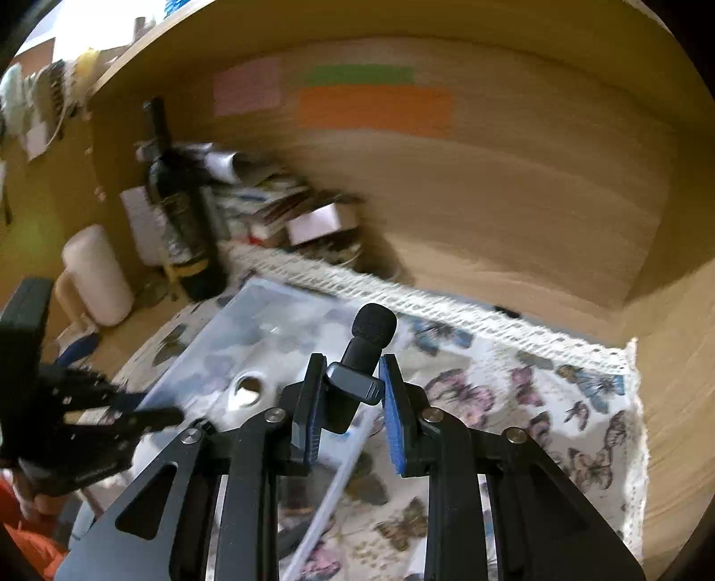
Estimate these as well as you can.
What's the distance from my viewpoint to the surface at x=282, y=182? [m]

Around 0.350 m.

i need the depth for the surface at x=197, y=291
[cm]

Around 34.7 cm.

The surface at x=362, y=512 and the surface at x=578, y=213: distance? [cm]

Around 38.7 cm.

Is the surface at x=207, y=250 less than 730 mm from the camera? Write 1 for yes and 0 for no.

1

